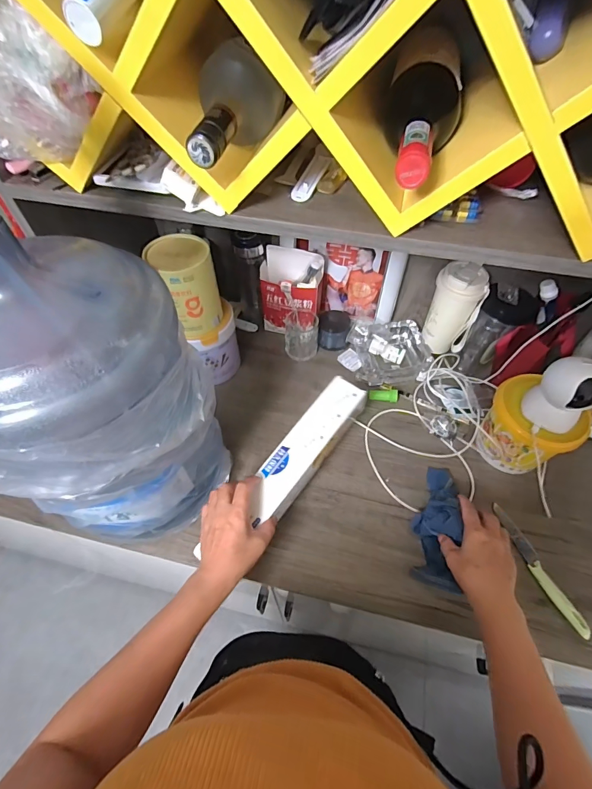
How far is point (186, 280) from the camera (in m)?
0.56
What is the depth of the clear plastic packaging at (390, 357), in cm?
77.7
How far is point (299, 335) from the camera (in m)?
0.75
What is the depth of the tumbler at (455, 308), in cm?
72.0
